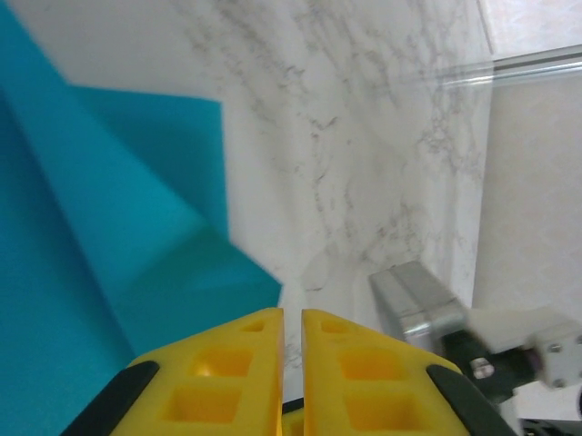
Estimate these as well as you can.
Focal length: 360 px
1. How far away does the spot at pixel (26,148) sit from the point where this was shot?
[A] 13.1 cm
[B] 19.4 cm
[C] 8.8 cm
[C]
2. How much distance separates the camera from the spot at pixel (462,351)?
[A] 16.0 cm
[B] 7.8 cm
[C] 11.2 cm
[C]
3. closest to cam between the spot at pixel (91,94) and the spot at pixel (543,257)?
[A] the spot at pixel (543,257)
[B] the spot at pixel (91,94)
[B]
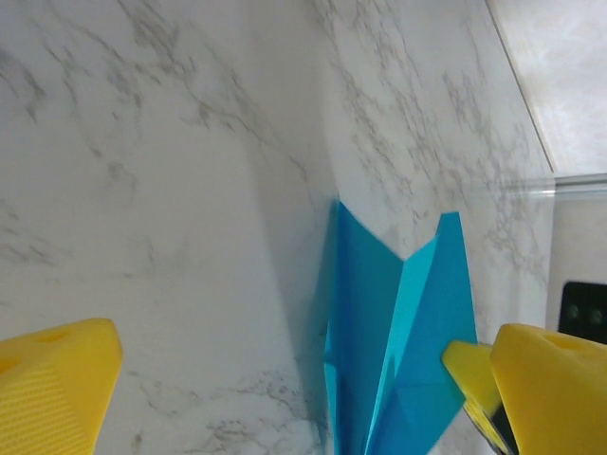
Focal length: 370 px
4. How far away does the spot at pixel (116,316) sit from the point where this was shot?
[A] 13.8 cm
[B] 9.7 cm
[A]
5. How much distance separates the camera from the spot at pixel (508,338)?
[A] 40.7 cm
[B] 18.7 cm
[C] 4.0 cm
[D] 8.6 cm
[D]
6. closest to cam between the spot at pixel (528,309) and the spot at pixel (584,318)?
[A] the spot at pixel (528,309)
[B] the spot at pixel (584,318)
[B]
